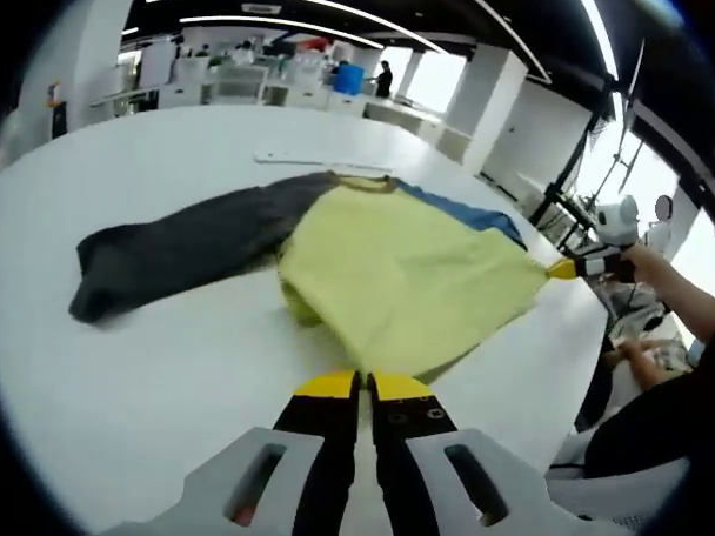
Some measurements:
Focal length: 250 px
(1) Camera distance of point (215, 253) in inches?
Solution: 8.5 inches.
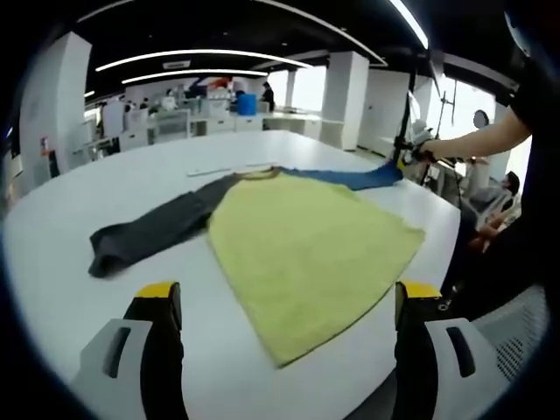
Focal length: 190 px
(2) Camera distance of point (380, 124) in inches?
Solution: 163.4 inches.
